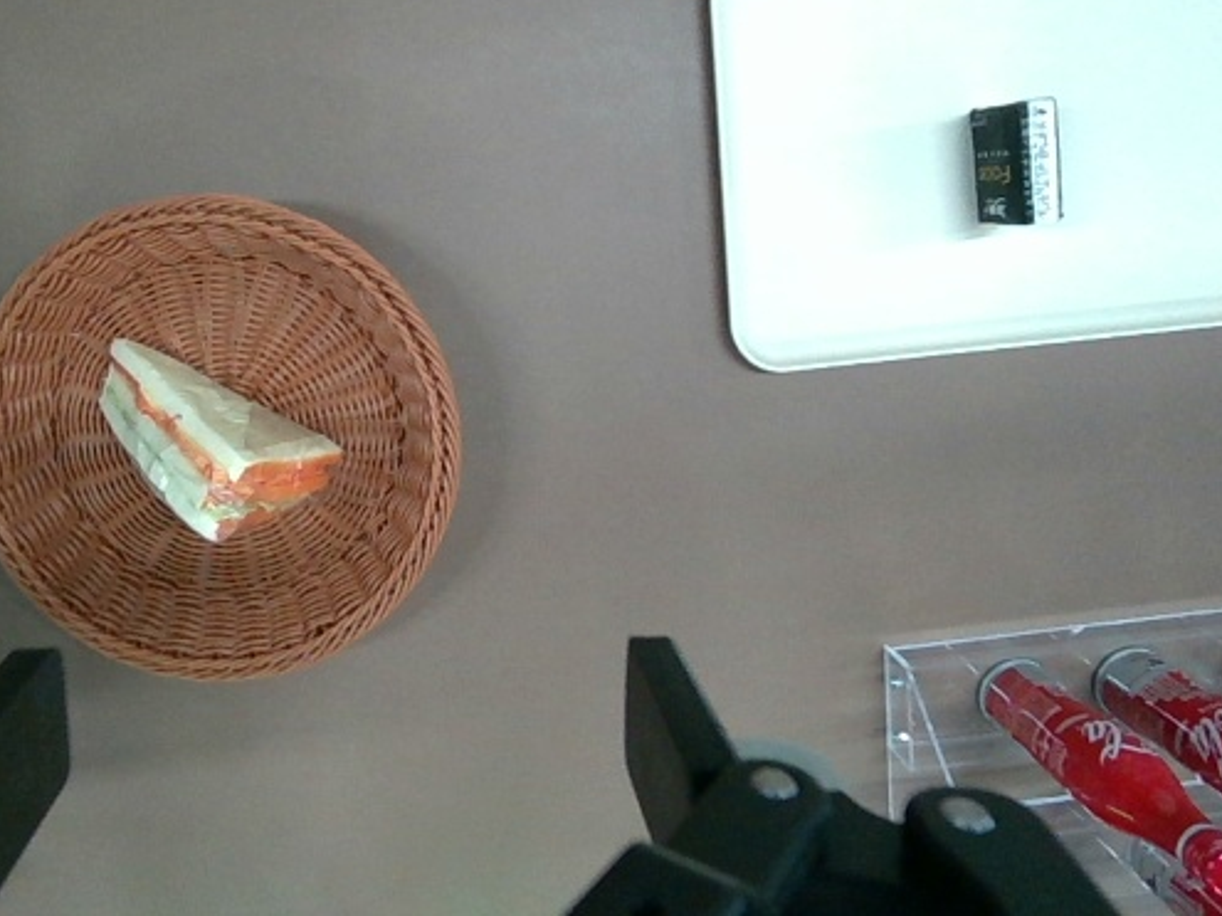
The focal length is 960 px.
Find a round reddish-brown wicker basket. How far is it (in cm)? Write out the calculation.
Position in the image: (55, 549)
Edges: (211, 196), (211, 677)
Size in the image = 677 - 196 = 481 px
Physical size ≈ 29.3 cm
Distance = focal length · physical size / size in the image = 960 · 29.3 / 481 = 58.5 cm
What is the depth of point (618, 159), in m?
0.603
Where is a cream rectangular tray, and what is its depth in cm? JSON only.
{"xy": [843, 225], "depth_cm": 61.3}
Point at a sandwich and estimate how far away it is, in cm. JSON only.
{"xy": [206, 443], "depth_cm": 50.5}
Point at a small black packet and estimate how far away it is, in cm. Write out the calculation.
Position in the image: (1015, 164)
Edges: (1011, 105), (1022, 223)
Size in the image = √((1022 - 1011)² + (223 - 105)²) = 119 px
Physical size ≈ 7.0 cm
Distance = focal length · physical size / size in the image = 960 · 7.0 / 119 = 56.5 cm
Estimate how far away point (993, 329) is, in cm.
62.6
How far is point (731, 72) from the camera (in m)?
0.596
